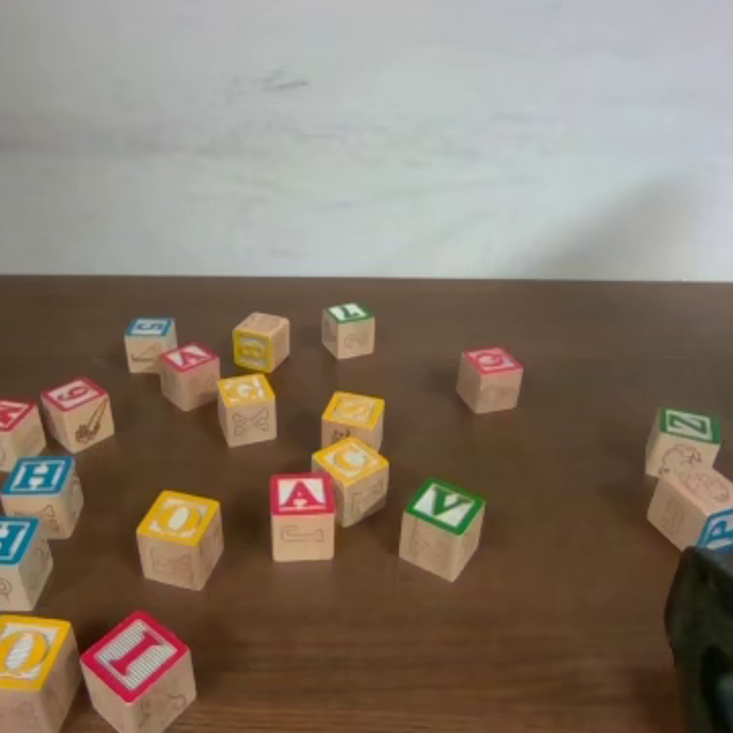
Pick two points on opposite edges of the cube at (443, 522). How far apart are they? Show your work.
Actual size ≈ 4.2 cm
Endpoints: (421, 568), (460, 490)
Size in the image = √((460 − 421)² + (568 − 490)²) = 87 px
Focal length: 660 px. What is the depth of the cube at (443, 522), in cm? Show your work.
Depth = focal length × actual size ÷ size in the image = 660 × 4.2 ÷ 87 = 31.9 cm
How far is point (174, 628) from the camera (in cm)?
29.1
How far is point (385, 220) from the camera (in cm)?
59.2
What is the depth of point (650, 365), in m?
0.48
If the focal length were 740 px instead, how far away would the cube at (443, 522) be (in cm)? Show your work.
Depth = focal length × actual size ÷ size in the image = 740 × 4.2 ÷ 87 = 35.7 cm
